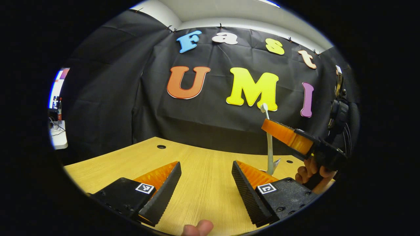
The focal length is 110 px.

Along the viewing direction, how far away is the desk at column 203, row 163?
0.437 metres.

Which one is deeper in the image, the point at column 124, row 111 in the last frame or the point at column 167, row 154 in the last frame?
The point at column 124, row 111 in the last frame.

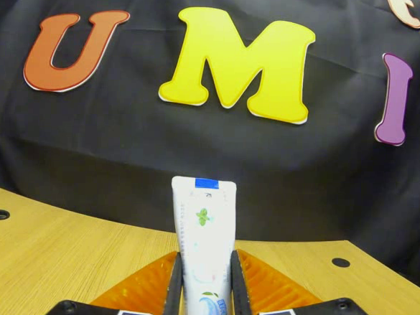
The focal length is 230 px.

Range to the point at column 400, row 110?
0.476 metres.

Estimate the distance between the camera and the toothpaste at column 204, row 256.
0.123 metres.

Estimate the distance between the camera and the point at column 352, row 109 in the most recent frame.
0.497 metres.

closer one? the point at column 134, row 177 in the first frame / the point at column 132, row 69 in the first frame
The point at column 134, row 177 in the first frame.

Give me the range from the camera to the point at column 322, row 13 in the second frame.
0.491 metres.

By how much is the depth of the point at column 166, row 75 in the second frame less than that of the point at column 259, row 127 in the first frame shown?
0.130 metres.

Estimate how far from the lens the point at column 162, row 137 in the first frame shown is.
0.692 metres.

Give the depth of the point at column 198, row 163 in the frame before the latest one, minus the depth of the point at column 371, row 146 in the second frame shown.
-0.085 metres.

